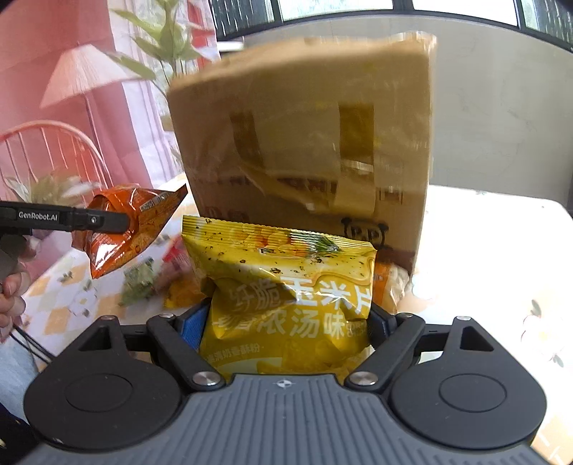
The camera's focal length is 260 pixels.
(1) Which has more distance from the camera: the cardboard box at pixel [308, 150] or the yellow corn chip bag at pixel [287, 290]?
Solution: The cardboard box.
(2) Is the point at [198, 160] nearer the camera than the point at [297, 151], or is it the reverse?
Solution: The point at [297, 151].
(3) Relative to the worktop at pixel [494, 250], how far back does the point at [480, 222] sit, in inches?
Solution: 2.0 inches.
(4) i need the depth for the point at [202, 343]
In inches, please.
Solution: 4.1 inches.
